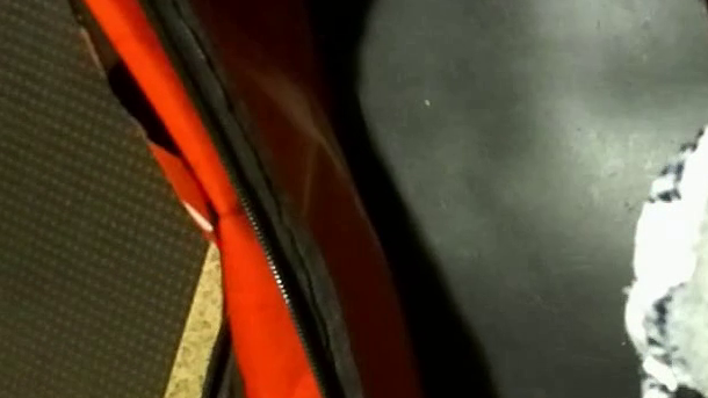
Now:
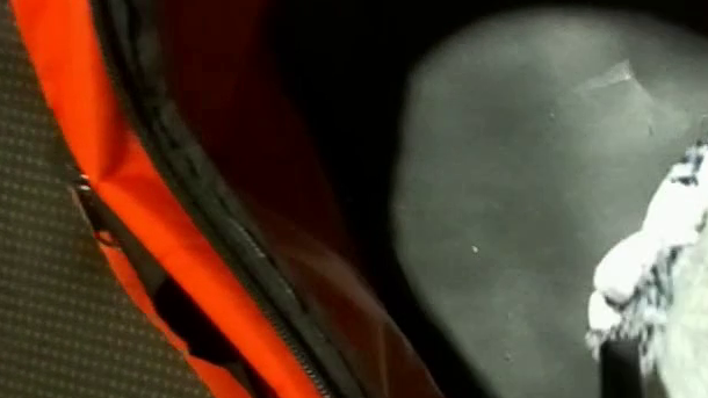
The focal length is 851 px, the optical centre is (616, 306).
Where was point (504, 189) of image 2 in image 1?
[461, 53]
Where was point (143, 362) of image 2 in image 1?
[153, 172]
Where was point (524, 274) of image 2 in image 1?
[465, 133]
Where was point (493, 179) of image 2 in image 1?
[453, 41]
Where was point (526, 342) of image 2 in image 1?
[457, 195]
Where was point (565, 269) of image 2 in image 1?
[503, 133]
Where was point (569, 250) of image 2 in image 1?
[509, 117]
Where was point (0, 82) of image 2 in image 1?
out of view
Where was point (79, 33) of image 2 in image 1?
out of view
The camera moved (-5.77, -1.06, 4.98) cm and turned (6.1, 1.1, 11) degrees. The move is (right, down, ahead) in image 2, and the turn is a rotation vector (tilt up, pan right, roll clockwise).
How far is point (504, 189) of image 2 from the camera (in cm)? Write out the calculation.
Match in image 1: (461, 53)
Lens distortion: small
Corrected for the turn = (461, 53) rotated by (-6.1, -1.1, -11) degrees = (412, 182)
Shift in x = 412 − 504 = -92 px
Pixels from centre = 412 − 616 = -204 px
Depth = (focal length × move right − pixels from centre × move ahead) ÷ shift = (851 × (-5.77) − (-204) × 4.98) ÷ (-92) = (-4910.27 − (-1015.92)) ÷ (-92) = -3894.35 ÷ (-92) = 42.3 cm
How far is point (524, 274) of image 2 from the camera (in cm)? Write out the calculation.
Match in image 1: (465, 133)
Lens distortion: small
Corrected for the turn = (465, 133) rotated by (-6.1, -1.1, -11) degrees = (429, 258)
Shift in x = 429 − 524 = -95 px
Pixels from centre = 429 − 616 = -187 px
Depth = (focal length × move right − pixels from centre × move ahead) ÷ shift = (851 × (-5.77) − (-187) × 4.98) ÷ (-95) = (-4910.27 − (-931.26)) ÷ (-95) = -3979.01 ÷ (-95) = 41.9 cm
